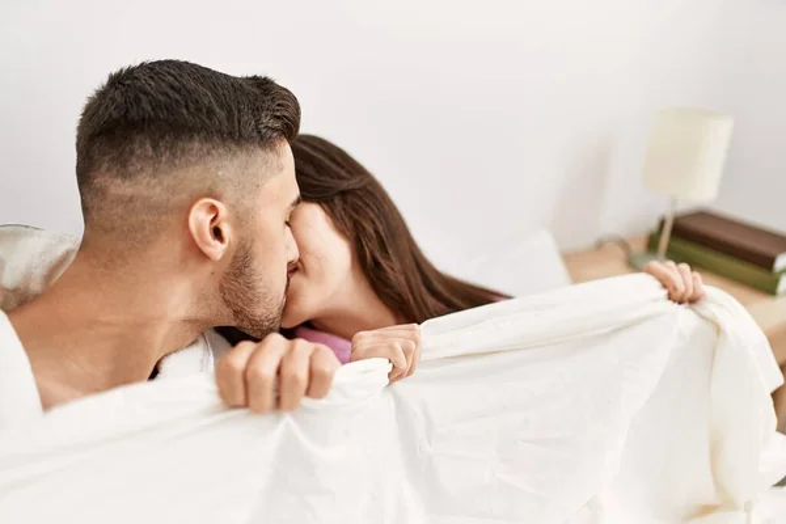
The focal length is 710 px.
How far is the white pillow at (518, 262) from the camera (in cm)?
153.3
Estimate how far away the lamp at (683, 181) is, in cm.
168.2
